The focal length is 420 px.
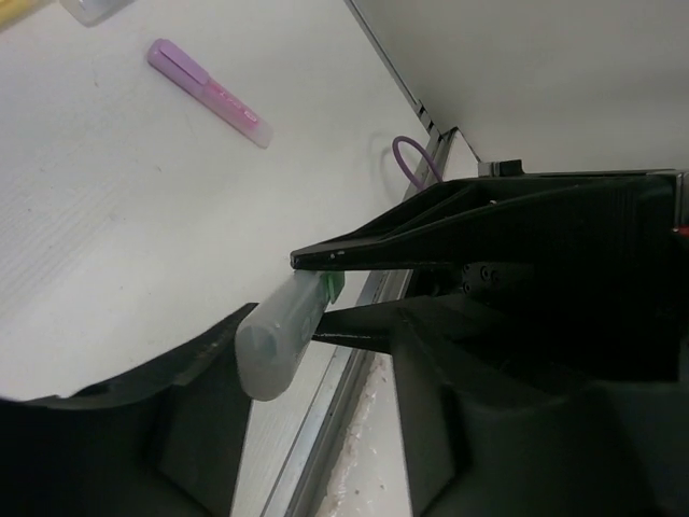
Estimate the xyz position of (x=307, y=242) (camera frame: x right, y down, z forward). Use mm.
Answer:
(-32, -21, 407)

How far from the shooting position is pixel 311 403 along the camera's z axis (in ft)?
1.204

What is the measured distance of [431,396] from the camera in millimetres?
77

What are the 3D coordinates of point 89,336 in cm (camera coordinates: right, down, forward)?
(-15.2, 4.3, 25.2)

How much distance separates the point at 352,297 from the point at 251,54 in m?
0.261

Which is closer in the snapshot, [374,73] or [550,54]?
[374,73]

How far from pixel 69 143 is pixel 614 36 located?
677mm

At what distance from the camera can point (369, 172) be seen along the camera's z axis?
0.512 m

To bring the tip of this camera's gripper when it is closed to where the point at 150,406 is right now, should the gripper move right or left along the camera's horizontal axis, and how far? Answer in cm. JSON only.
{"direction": "left", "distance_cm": 2.3}

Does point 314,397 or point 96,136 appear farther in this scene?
point 314,397

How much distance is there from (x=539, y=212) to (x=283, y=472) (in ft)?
0.972

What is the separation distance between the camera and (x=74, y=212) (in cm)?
26.2

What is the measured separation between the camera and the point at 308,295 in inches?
5.58

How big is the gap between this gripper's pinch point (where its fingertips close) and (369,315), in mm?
32

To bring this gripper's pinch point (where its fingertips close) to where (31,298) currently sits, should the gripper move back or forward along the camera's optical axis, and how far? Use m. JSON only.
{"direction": "forward", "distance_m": 0.086}

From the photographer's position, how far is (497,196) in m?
0.157

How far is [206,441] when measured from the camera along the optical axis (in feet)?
0.286

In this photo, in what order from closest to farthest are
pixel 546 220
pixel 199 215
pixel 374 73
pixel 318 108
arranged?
pixel 546 220 < pixel 199 215 < pixel 318 108 < pixel 374 73

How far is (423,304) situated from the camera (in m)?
0.185

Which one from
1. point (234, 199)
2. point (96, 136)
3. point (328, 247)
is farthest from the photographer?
point (234, 199)

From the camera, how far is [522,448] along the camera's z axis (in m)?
0.046

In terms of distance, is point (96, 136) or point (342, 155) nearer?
point (96, 136)

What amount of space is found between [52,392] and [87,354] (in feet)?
0.086

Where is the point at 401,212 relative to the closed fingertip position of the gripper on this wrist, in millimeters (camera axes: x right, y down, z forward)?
(32, -39, 31)

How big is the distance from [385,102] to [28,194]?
45.3 centimetres

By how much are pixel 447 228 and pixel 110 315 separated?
225 mm

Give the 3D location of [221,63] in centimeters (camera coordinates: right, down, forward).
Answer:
(-10.7, -18.2, 37.7)
